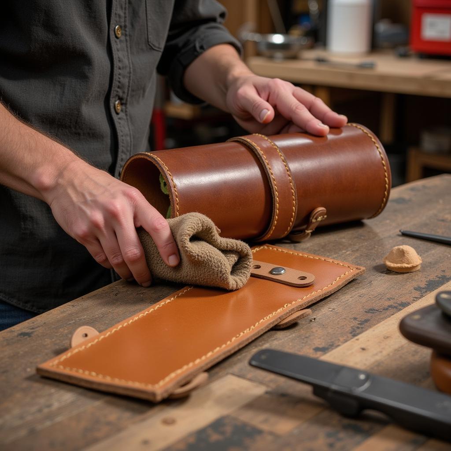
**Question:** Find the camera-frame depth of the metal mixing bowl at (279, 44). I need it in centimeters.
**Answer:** It's 212.5 cm away.

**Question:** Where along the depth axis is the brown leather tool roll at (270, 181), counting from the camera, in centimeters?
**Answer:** The brown leather tool roll at (270, 181) sits about 102.8 cm away.

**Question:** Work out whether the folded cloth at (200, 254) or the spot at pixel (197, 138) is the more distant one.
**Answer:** My answer is the spot at pixel (197, 138).

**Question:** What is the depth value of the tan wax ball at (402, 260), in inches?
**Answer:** 37.9 in or so.

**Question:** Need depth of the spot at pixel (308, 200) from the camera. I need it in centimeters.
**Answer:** I'd say 106.1 cm.

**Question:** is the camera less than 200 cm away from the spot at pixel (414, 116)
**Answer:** no

